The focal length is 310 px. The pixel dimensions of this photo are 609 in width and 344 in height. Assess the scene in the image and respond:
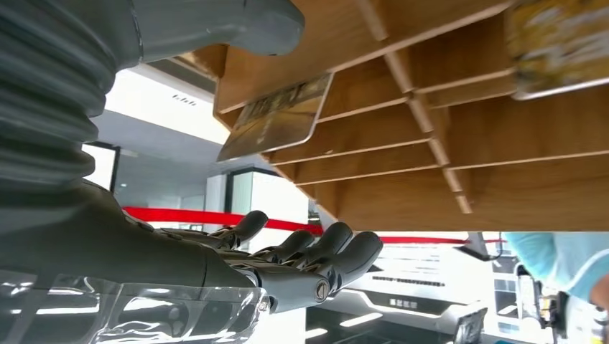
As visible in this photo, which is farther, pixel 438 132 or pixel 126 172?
pixel 126 172

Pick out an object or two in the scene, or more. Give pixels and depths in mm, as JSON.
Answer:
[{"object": "patterned card", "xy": [276, 118], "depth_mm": 133}]

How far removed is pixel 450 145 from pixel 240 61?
0.395 ft

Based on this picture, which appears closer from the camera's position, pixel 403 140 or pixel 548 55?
pixel 548 55

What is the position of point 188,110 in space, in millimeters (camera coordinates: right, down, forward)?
(-110, -63, 296)

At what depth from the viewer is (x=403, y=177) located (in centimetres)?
22.1

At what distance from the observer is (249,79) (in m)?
0.16

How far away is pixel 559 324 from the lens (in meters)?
1.53

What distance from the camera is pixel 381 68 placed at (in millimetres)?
142

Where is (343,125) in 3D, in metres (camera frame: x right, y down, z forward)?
(0.023, -0.029, 0.174)

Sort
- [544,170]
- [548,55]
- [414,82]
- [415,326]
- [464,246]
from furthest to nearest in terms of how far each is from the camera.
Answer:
1. [415,326]
2. [464,246]
3. [544,170]
4. [414,82]
5. [548,55]

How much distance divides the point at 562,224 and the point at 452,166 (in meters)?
0.07

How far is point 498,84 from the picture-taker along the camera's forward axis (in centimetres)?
12.4

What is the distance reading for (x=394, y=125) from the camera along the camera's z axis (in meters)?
0.15

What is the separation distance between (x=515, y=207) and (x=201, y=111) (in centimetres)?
26.3

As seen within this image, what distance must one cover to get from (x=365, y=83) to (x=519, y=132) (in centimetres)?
7.5

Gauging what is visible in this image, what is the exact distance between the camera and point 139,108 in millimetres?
292

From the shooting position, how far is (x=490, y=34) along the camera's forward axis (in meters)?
0.11
